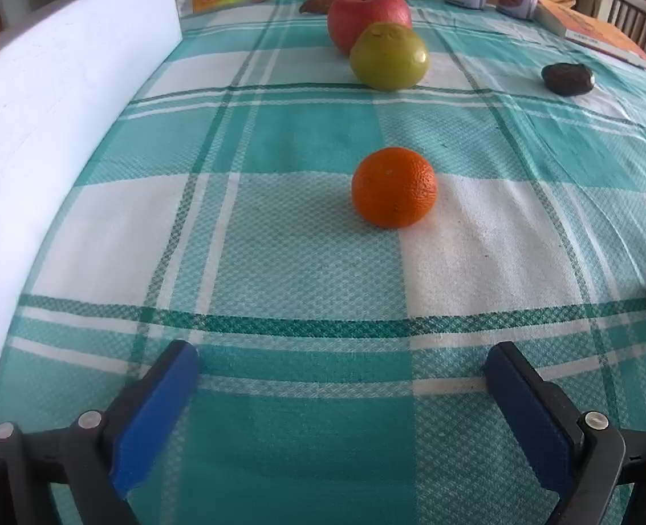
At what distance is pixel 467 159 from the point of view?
0.561 ft

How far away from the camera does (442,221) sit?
0.475 feet

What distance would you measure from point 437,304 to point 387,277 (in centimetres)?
2.1

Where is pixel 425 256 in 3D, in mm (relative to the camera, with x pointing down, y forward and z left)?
(-2, 135, -40)

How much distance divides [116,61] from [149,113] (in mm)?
55

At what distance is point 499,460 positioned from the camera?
8.8 cm

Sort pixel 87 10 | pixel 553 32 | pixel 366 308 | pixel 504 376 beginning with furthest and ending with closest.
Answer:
pixel 553 32
pixel 87 10
pixel 366 308
pixel 504 376

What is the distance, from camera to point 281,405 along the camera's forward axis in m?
0.106

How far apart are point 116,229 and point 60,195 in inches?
2.37

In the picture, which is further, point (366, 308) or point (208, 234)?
point (208, 234)

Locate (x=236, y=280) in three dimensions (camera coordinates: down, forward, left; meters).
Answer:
(0.007, 0.133, 0.033)

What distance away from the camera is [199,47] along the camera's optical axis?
0.285 metres

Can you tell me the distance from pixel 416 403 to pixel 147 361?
0.309ft

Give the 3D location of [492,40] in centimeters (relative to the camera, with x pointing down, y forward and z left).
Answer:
(-23.8, 29.3, -18.1)

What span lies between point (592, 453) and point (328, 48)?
31.3 cm

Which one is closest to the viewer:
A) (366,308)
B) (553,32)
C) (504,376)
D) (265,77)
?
(504,376)

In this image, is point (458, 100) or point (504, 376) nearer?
point (504, 376)

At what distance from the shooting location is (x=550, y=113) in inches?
7.96

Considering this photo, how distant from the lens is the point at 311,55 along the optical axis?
0.253 m

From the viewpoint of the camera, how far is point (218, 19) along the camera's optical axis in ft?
1.126

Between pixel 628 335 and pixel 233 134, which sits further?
pixel 233 134

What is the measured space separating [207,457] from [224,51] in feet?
1.030

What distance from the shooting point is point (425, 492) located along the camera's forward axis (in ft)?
0.281
